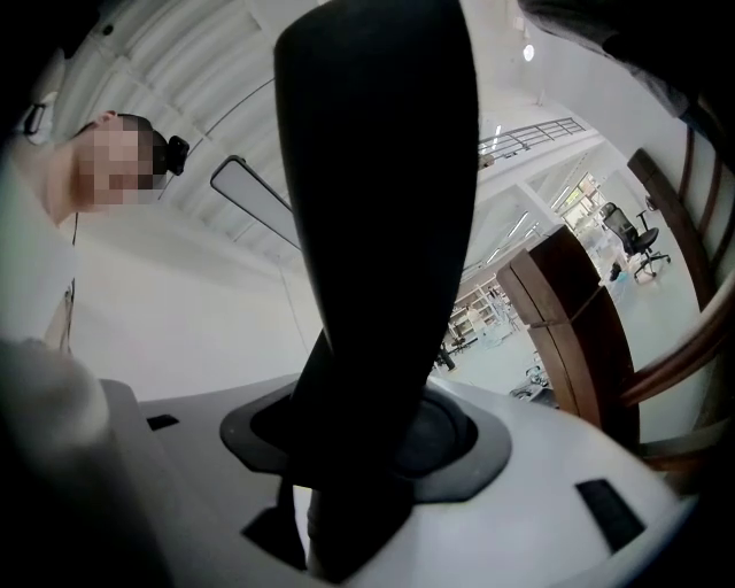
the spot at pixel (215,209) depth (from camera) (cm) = 100.9
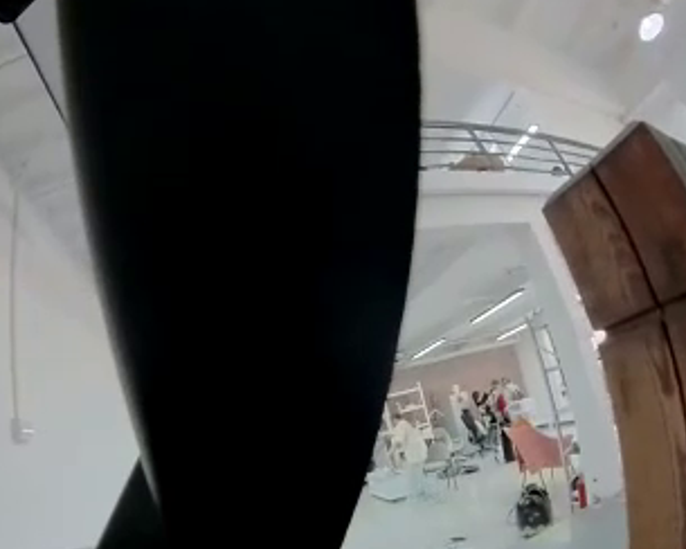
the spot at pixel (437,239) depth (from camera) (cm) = 312.0
